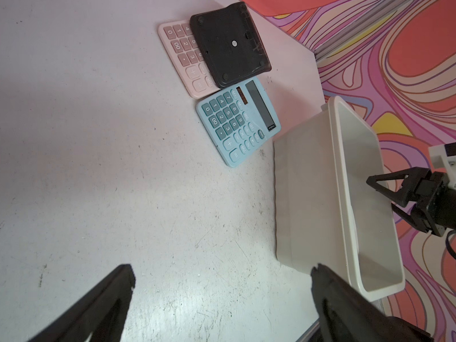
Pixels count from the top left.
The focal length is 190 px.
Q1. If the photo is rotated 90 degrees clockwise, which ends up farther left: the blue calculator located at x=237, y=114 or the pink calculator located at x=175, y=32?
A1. the blue calculator

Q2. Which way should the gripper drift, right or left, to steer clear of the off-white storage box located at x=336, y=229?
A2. left

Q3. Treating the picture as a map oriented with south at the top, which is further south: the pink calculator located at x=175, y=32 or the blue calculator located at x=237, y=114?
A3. the pink calculator

